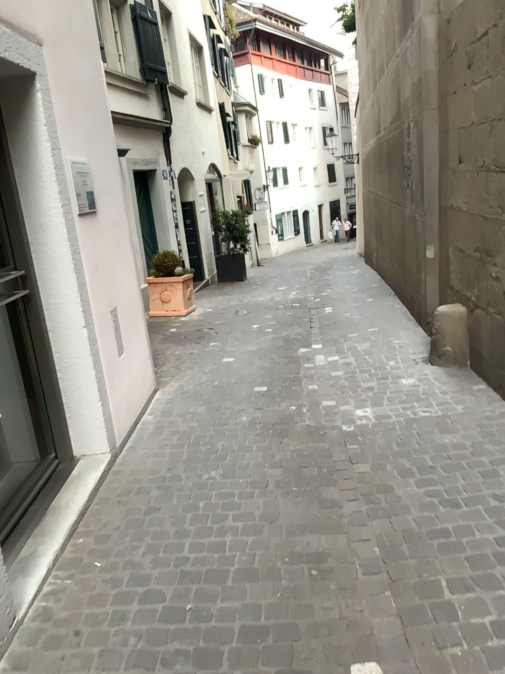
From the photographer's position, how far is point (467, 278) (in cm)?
452

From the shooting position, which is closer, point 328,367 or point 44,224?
point 44,224

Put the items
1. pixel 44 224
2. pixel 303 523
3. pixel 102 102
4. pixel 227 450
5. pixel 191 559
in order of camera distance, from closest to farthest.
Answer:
pixel 191 559 → pixel 303 523 → pixel 44 224 → pixel 227 450 → pixel 102 102

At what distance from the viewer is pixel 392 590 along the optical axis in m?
2.21

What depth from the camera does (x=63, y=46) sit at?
11.5 ft

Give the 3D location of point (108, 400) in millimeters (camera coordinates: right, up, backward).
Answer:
(-843, -372, -3490)

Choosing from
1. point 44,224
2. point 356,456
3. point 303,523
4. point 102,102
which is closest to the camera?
point 303,523

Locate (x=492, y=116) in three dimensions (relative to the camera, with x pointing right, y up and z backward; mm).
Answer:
(1521, 1396, -3780)

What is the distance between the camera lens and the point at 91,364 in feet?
11.1

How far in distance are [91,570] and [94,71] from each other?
2974 millimetres

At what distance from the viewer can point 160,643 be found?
2.03 meters

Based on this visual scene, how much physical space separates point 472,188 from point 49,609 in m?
3.71

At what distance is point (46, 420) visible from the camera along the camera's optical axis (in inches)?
131

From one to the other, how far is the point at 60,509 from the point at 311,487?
123cm

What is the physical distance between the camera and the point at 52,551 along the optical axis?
2.56m

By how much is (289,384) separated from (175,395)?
2.94 ft

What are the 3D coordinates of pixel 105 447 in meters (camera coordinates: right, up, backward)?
(-0.84, -0.63, -3.40)

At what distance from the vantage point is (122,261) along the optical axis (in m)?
4.16

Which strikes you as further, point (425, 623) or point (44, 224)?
point (44, 224)

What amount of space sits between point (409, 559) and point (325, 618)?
0.46 metres

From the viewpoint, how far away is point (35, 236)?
311 cm

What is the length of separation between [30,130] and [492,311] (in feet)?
9.87

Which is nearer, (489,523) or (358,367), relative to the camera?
(489,523)
